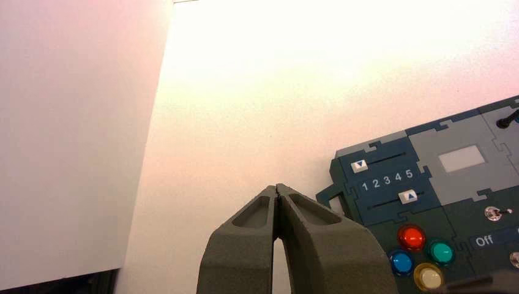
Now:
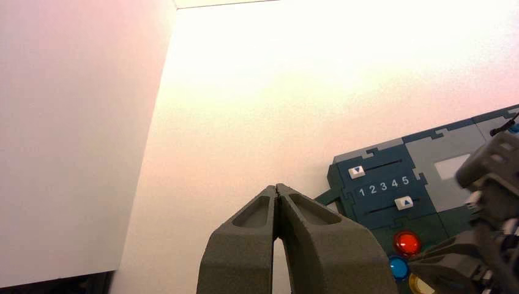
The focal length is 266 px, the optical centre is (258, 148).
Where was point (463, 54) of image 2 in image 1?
[468, 42]
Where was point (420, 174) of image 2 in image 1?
[424, 167]
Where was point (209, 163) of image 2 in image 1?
[210, 160]
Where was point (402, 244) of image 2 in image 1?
[406, 238]
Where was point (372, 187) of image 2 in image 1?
[375, 181]
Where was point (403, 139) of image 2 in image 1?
[407, 131]
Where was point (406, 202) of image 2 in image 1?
[410, 196]
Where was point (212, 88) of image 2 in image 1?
[211, 84]
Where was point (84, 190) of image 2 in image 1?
[85, 190]
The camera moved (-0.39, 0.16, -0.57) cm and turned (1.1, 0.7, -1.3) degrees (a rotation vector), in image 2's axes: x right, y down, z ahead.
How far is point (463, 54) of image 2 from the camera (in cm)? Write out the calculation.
In image 1: (468, 42)
Lens distortion: small
Without the rotation = (468, 42) rotated by (-1.1, -0.7, 1.3) degrees = (464, 54)
Parallax in x = 464 - 463 = 1 px, too small to triangulate
Estimated depth ≈ 49.4 cm
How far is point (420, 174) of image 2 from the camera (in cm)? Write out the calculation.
In image 1: (424, 167)
Lens distortion: small
Without the rotation = (424, 167) rotated by (-1.1, -0.7, 1.3) degrees = (419, 176)
Parallax in y = 176 - 174 = 2 px, too small to triangulate
Estimated depth ≈ 35.9 cm
